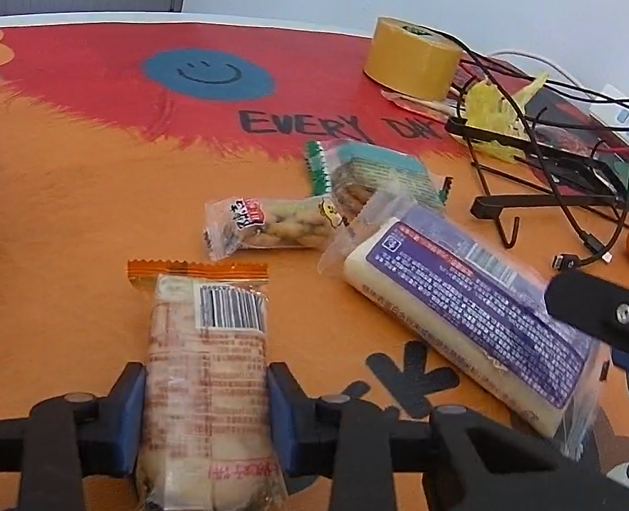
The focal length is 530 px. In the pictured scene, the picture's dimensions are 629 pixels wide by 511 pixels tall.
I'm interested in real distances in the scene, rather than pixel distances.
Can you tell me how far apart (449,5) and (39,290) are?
0.872 meters

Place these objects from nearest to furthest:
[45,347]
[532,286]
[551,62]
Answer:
[45,347], [532,286], [551,62]

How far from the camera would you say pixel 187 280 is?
15.6cm

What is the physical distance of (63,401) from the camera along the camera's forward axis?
0.092m

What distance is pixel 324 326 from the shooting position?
0.686 ft

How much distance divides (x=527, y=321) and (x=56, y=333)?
0.179 metres

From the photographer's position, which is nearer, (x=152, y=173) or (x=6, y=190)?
(x=6, y=190)

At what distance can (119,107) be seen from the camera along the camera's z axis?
0.286 metres

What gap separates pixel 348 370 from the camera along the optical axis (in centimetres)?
19.6

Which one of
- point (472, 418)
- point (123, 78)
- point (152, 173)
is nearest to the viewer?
point (472, 418)

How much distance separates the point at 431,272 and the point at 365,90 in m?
0.241

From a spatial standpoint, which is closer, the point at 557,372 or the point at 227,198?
the point at 557,372

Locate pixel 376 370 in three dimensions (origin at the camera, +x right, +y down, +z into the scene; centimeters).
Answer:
(2.5, 4.3, 20.0)

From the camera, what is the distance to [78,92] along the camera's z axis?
288mm

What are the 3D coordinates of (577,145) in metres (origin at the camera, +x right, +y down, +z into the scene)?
(0.249, -0.098, 0.444)

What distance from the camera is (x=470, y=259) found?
221mm

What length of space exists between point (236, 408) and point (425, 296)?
10.6 centimetres

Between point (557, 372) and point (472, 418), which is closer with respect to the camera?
point (472, 418)

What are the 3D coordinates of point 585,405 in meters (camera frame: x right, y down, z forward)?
(0.112, 0.059, 0.189)

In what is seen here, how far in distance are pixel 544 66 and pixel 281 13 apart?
2.559 feet

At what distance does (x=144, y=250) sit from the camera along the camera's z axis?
20.8 centimetres

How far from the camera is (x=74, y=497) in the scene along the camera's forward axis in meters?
0.063

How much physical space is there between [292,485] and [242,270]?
0.228 feet
